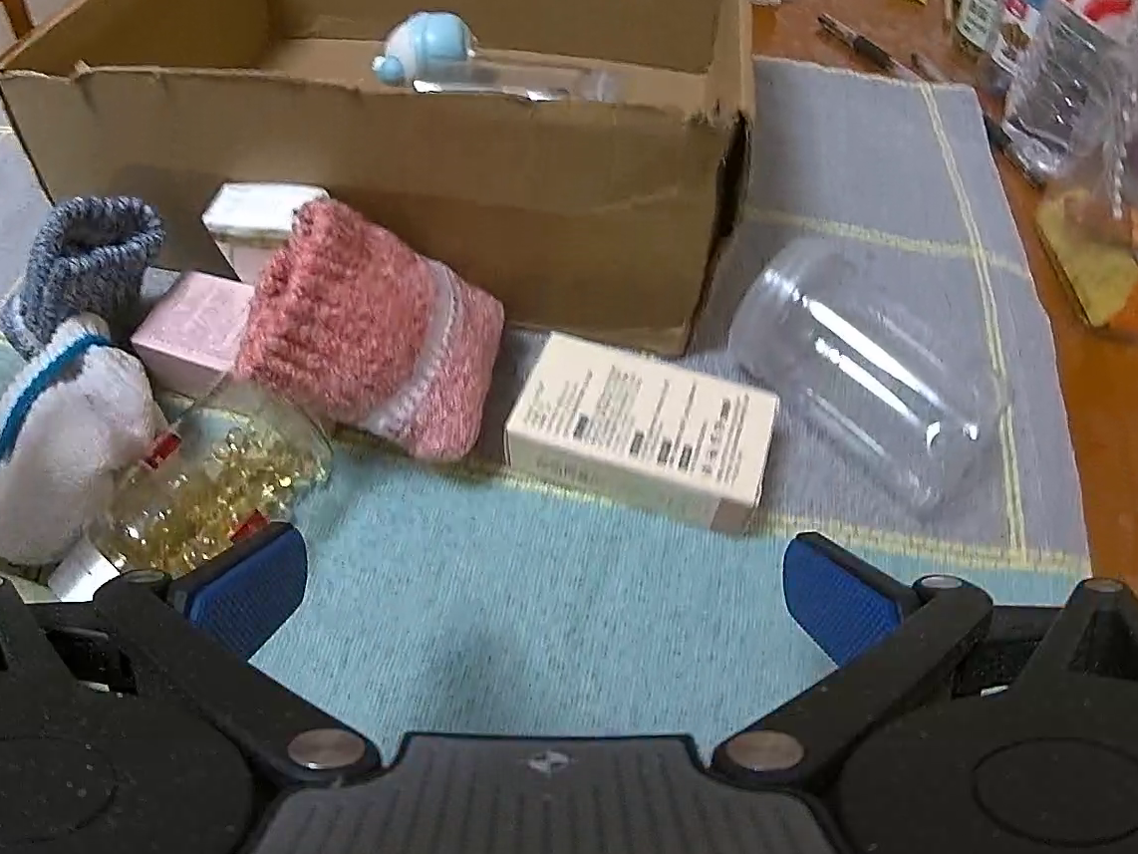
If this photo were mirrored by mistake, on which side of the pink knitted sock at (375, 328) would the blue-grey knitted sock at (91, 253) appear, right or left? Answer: Right
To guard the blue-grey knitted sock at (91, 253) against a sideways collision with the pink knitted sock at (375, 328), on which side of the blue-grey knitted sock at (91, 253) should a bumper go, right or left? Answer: Right
